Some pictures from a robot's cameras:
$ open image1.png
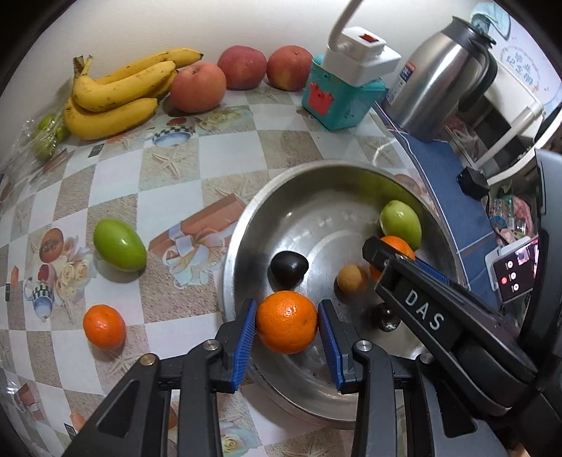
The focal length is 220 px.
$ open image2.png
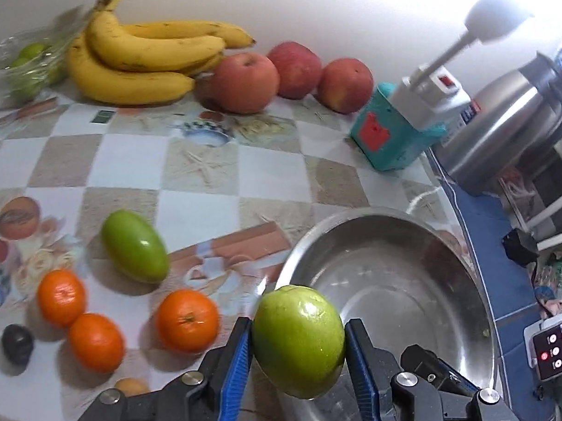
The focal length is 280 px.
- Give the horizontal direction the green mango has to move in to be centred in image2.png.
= right
